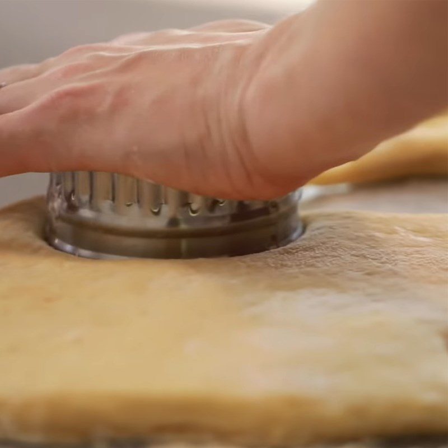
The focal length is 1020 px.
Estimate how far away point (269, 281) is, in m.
0.312
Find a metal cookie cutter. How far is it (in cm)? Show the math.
Pixel: (161, 220)
Edges: (49, 211), (299, 229)
Size in pixels = √((299 − 49)² + (229 − 211)²) = 251 px
True size ≈ 8.4 cm
Distance = focal length × true size / size in pixels = 1020 × 8.4 / 251 = 34.1 cm
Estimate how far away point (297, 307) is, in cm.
29.5
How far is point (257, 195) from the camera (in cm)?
32.0
